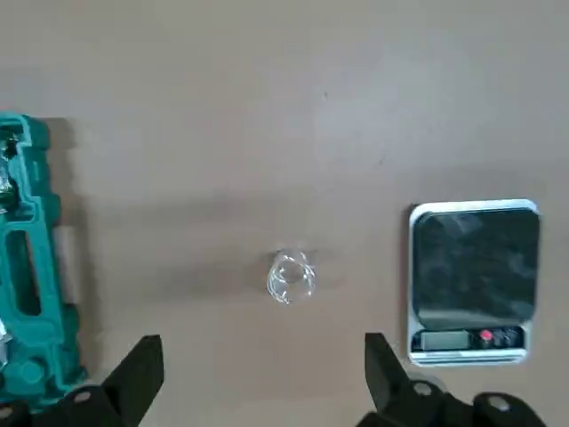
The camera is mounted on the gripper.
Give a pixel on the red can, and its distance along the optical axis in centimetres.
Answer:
I can't answer that: there isn't a red can in the photo.
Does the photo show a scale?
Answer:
Yes.
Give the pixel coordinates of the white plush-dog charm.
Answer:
The camera can't see the white plush-dog charm from here.
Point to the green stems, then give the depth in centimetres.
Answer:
I don't see the green stems anywhere in the frame.
